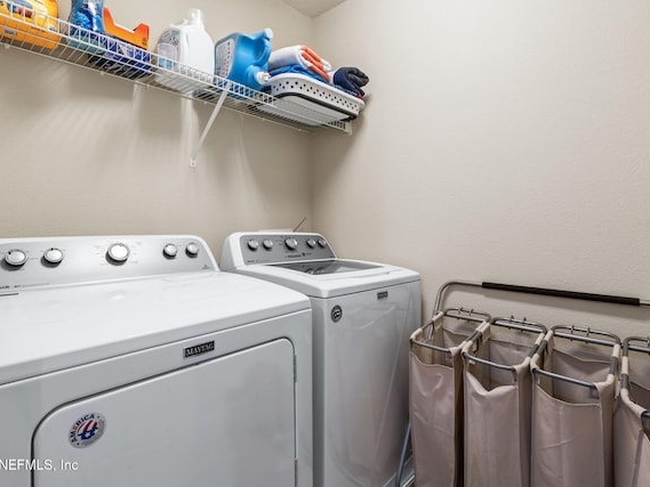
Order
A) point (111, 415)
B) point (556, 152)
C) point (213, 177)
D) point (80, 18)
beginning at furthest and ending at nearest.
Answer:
point (213, 177) → point (556, 152) → point (80, 18) → point (111, 415)

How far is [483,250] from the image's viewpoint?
1.60m

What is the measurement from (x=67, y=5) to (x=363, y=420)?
1.98 m

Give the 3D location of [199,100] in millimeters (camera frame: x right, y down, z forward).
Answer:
(-636, -722, 1703)

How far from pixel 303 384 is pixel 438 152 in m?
1.28

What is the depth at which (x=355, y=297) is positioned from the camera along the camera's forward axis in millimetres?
1274

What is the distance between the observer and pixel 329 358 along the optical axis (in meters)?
1.18

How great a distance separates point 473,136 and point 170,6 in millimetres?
1534

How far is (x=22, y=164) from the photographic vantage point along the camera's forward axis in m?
1.22

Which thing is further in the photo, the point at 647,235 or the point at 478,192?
the point at 478,192

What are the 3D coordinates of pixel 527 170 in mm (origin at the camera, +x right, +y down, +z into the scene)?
(862, -313, 1471)

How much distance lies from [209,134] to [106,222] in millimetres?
676

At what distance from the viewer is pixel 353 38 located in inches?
80.9

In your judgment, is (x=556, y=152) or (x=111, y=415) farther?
(x=556, y=152)

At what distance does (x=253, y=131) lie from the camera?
1964 millimetres

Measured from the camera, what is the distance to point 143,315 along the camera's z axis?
0.81 meters

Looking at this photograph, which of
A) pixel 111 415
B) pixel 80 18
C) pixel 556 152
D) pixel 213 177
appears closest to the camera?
pixel 111 415

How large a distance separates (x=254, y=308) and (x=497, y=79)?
1.46 metres

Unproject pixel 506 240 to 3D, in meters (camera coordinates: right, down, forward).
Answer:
(0.81, -0.02, 1.53)

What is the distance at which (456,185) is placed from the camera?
1.67 meters

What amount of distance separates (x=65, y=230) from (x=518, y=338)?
1.90m

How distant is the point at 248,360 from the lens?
91 cm

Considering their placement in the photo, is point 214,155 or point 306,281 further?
point 214,155
